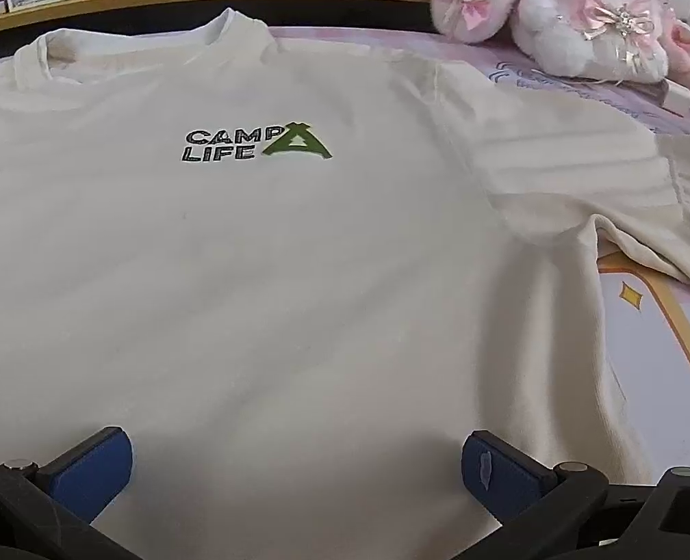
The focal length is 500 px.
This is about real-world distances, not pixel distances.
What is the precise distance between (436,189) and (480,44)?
0.858 ft

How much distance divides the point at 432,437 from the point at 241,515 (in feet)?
0.21

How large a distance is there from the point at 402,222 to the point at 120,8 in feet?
1.28

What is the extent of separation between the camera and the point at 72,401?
0.15m

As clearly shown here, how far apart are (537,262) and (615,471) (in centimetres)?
10.2

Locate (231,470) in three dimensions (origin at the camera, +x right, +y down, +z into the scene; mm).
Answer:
(-33, 56, 141)

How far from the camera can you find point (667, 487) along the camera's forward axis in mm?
73

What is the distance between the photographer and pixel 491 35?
0.41m

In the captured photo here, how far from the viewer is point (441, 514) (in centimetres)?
13.6

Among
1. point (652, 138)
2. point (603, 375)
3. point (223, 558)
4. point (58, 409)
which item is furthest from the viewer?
point (652, 138)

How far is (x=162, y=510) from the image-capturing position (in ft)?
0.43

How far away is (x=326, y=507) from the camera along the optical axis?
5.34 inches

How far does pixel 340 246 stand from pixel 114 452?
12.7 centimetres

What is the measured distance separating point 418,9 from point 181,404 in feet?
1.50

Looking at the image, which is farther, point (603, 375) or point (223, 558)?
point (603, 375)

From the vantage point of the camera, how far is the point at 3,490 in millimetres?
68

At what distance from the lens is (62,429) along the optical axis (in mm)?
143

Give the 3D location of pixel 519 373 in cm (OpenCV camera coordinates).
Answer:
(6.3, 3.3, 17.5)

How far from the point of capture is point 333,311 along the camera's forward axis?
189 millimetres

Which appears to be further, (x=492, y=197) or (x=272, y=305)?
(x=492, y=197)

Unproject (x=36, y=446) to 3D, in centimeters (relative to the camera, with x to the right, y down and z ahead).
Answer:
(-9.8, 5.3, 13.7)

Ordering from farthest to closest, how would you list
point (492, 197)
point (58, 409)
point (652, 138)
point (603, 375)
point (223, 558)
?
point (652, 138)
point (492, 197)
point (603, 375)
point (58, 409)
point (223, 558)
